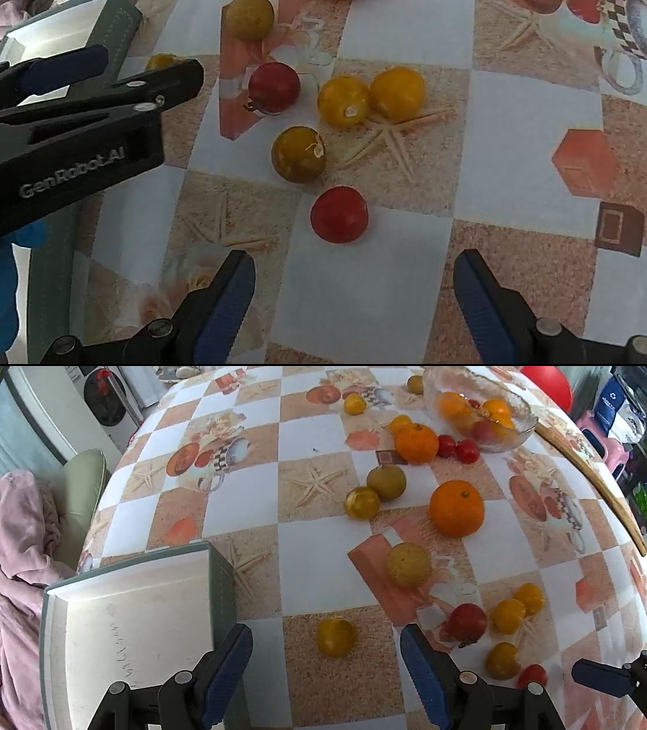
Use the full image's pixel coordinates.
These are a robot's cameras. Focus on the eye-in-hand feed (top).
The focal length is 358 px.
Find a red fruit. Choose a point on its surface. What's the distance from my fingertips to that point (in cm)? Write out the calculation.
Where the fingertips would meet: pixel (355, 263), depth ≈ 12.9 cm
Red fruit: pixel (340, 214), depth ≈ 12.9 cm
Forward = object depth − fingertip depth = 12.9 − 12.9 = 0.0 cm
Right of the fingertips ≈ -0.6 cm
Down from the fingertips ≈ -1.8 cm
Total distance = √(forward² + right² + down²) = √(0.0² + (-0.6)² + (-1.8)²) = 1.9 cm
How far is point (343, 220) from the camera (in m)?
0.13
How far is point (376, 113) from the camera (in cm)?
15.4
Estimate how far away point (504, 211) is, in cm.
13.1
